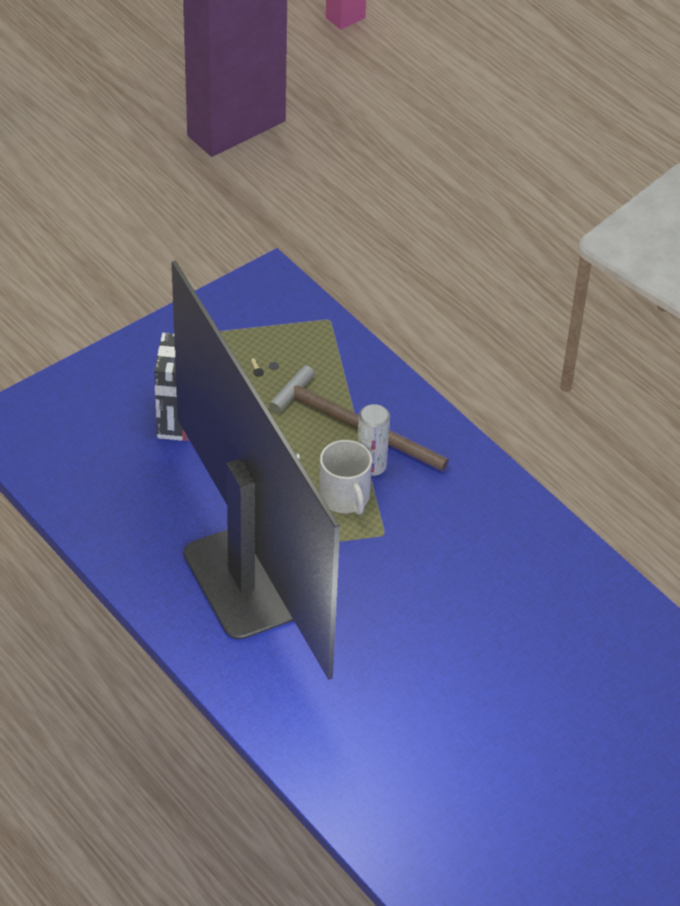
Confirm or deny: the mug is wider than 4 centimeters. Yep.
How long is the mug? About 12 centimeters.
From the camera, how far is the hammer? About 387 centimeters.
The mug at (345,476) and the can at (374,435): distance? About 11 centimeters.
